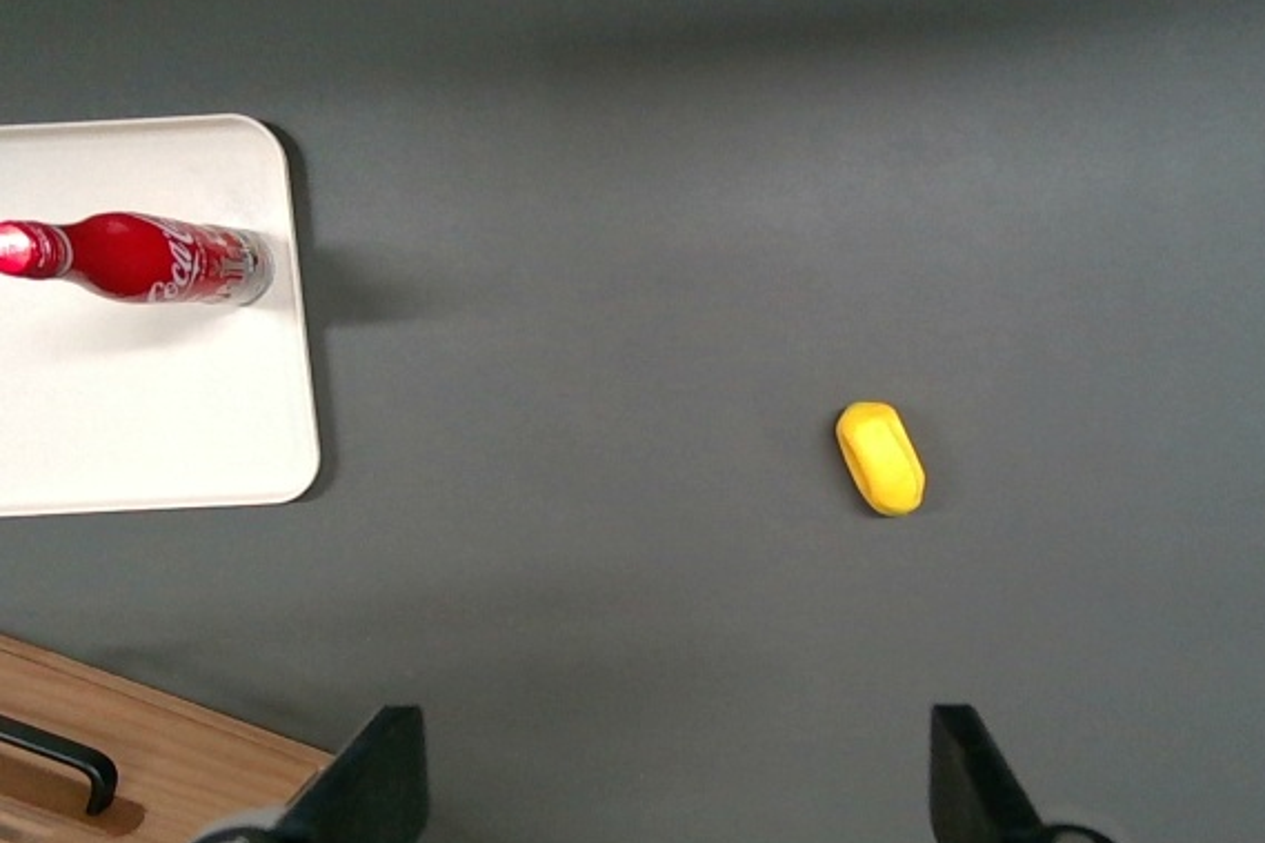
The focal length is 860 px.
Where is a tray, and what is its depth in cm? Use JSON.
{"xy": [141, 405], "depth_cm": 60.5}
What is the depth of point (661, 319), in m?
0.60
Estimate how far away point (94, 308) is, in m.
0.60
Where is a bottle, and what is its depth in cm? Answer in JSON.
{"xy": [121, 254], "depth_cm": 46.2}
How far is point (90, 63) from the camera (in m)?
0.57
